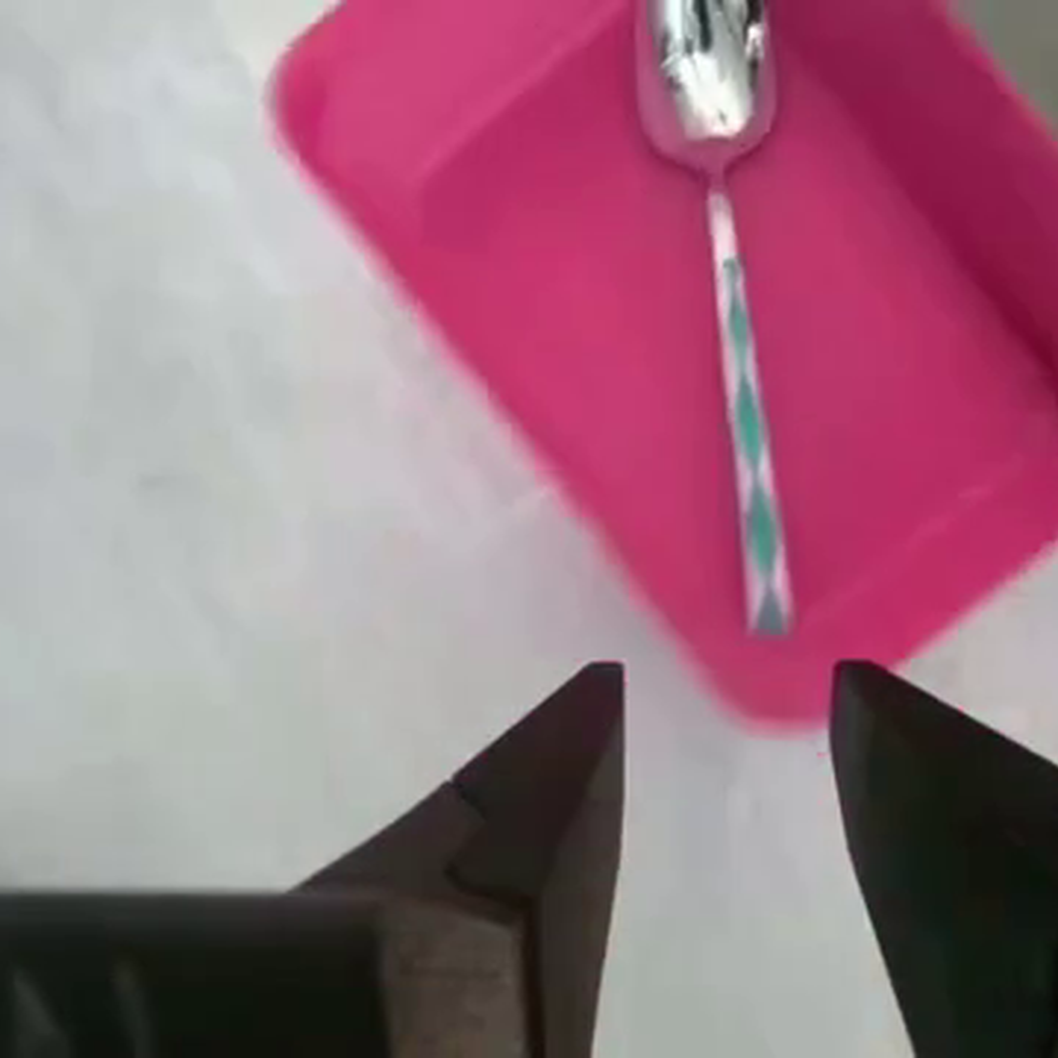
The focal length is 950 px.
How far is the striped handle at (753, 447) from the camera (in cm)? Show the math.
True size ~ 11.8 cm
Opposite edges: (729, 202), (772, 632)
Size in the image = sqrt((772 - 729)**2 + (632 - 202)**2) = 432 px
Distance = focal length * true size / size in the image = 950 * 11.8 / 432 = 25.9 cm
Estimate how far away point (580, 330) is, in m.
0.26
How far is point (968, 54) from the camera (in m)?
0.20
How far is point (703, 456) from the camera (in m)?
0.26
